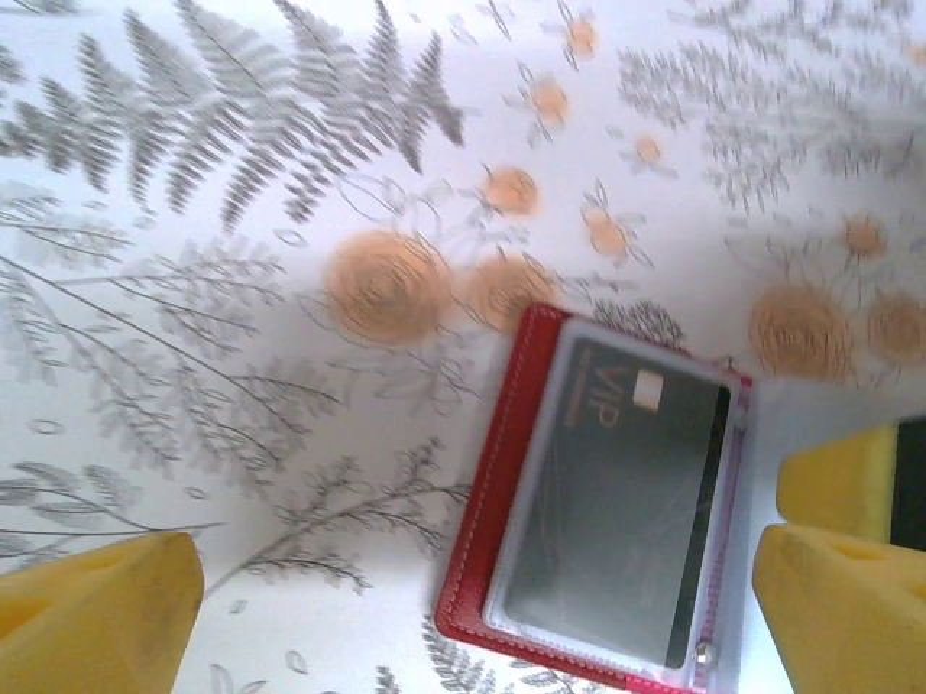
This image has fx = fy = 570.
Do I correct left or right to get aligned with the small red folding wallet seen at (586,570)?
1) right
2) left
1
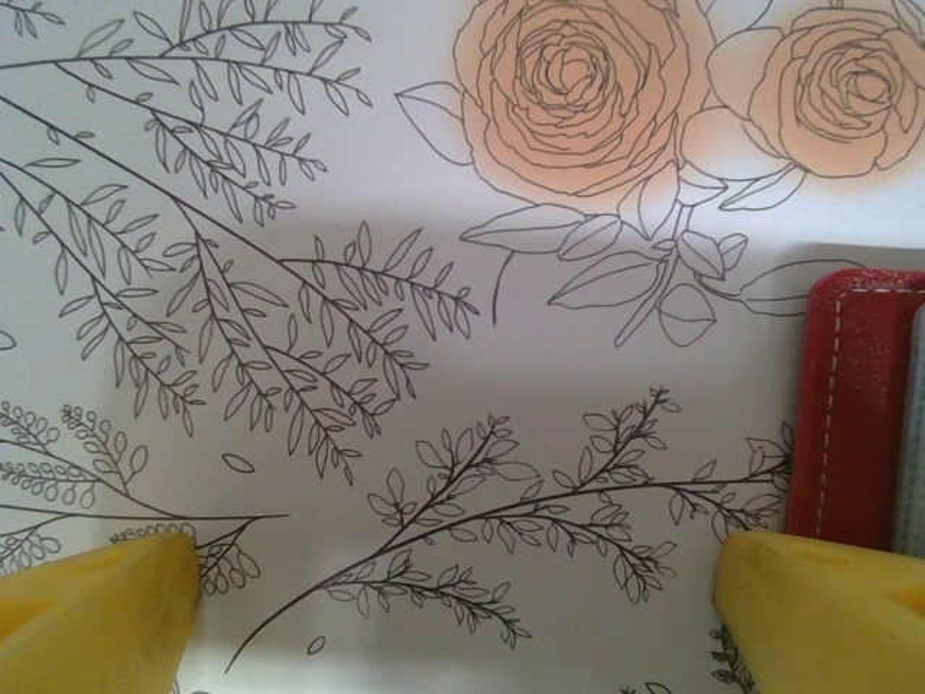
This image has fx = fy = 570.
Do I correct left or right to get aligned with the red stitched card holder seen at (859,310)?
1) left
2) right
2
